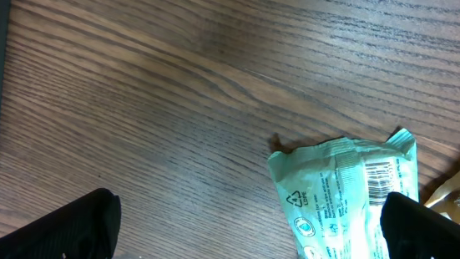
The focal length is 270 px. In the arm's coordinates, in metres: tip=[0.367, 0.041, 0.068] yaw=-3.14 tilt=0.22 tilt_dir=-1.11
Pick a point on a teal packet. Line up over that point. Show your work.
Teal packet: at (336, 178)
Going straight down, the gripper lands at: (255, 133)
Error right in the picture ≈ 0.045 m
Error up in the picture ≈ -0.015 m
Picture right, in the arm's axes = (cos(yaw), sin(yaw)) = (cos(-3.14), sin(-3.14)) = (-1.000, -0.002)
Picture up, in the arm's axes = (-sin(yaw), cos(yaw)) = (0.002, -1.000)
Move = error right × picture right + error up × picture up = 0.045 × (-1.000, -0.002) + (-0.015) × (0.002, -1.000) = (-0.045, 0.015) m
Target = tip + move = (0.367, 0.041) + (-0.045, 0.015) = (0.322, 0.056) m
Length of the move = √((-0.045)² + 0.015²) = 0.047 m
Already lined up (within 0.02 m)? 0.047 ≥ 0.02, so no
